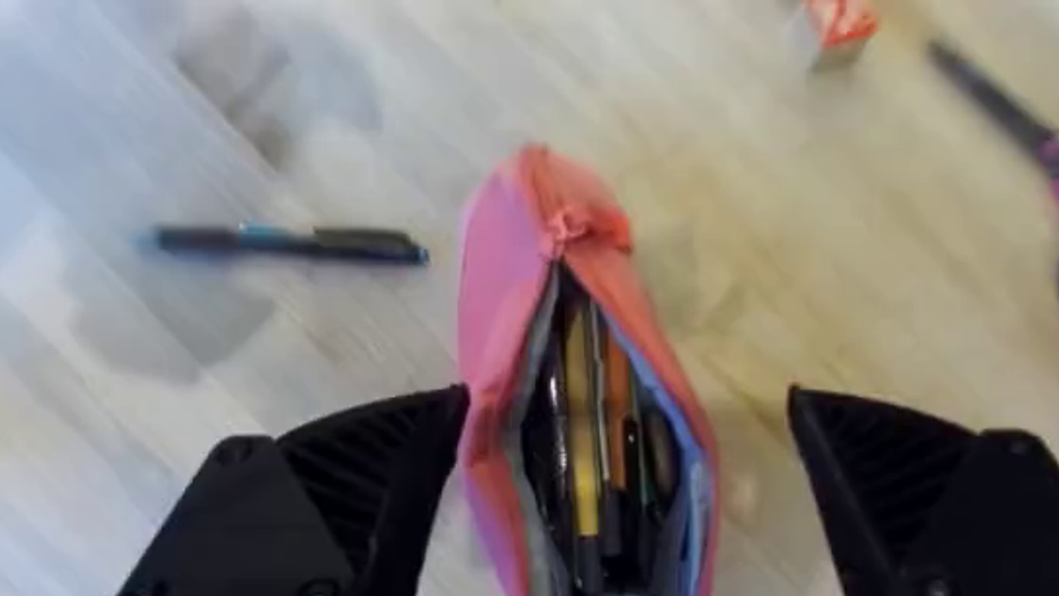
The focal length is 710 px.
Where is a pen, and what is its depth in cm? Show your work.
Location: (292, 242)
Endpoints: (139, 239), (425, 248)
Span in pixels = √((425 − 139)² + (248 − 239)²) = 286 px
Physical span ≈ 14.6 cm
Distance from the camera = focal length × physical span ÷ span in pixels = 710 × 14.6 ÷ 286 = 36.2 cm
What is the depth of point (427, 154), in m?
0.37
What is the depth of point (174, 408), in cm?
35.7
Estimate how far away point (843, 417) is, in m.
0.16
